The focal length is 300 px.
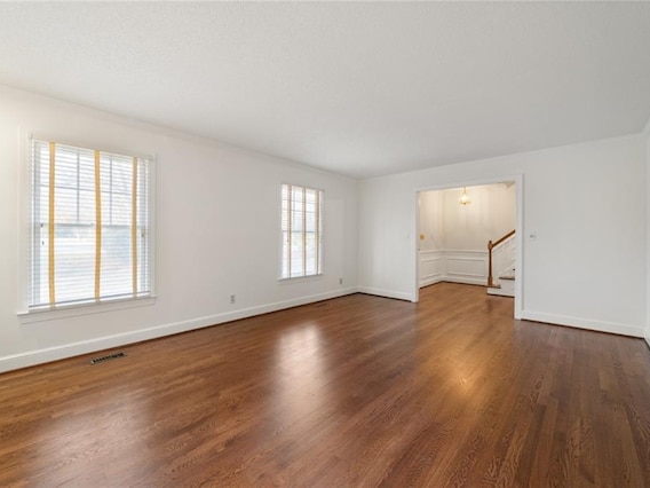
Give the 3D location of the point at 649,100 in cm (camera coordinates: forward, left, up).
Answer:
(302, -309, 137)

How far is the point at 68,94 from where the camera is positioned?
8.99 feet

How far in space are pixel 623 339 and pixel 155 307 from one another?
5.80m

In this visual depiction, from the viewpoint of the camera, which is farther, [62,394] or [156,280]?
[156,280]

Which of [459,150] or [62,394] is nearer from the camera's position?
[62,394]

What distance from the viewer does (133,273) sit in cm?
338

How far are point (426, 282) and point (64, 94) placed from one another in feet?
25.8

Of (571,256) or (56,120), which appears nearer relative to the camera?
(56,120)

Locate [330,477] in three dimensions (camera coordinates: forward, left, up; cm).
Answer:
(155, -2, -121)

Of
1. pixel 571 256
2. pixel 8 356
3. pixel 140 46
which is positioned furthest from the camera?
pixel 571 256

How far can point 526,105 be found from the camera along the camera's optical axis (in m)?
3.10

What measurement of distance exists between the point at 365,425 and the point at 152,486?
4.11 ft

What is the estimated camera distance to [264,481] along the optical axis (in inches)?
59.3

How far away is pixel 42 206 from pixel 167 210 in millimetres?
1176

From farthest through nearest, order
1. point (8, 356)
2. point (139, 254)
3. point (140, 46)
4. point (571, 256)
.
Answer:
1. point (571, 256)
2. point (139, 254)
3. point (8, 356)
4. point (140, 46)

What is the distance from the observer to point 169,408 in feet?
6.98

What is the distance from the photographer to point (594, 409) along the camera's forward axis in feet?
7.54

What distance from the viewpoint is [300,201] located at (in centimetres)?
554

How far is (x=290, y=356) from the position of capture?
123 inches

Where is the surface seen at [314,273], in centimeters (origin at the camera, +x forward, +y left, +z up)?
(588, 23, -57)

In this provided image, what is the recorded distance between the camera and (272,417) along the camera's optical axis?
2060 millimetres

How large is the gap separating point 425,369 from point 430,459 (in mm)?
1246

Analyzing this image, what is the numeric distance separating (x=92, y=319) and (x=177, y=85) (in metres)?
2.58
